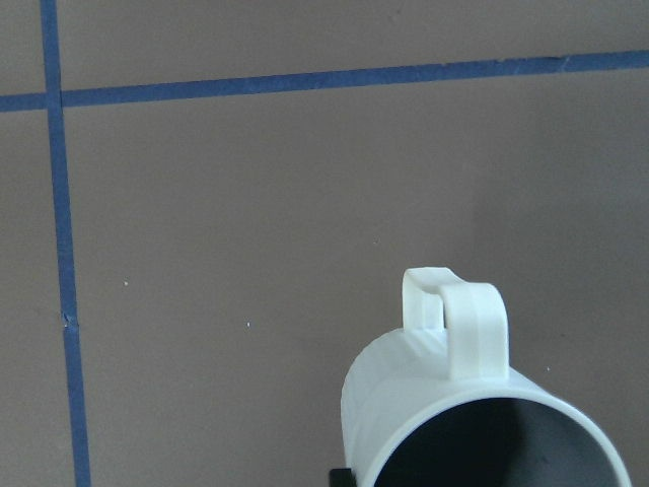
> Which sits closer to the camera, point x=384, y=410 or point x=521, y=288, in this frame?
point x=384, y=410
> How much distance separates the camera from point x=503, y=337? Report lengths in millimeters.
186
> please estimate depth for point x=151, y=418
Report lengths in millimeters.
290
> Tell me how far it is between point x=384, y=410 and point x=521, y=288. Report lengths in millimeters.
139
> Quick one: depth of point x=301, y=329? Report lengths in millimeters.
285
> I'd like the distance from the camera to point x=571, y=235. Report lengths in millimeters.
277
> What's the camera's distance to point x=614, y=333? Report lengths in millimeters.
278
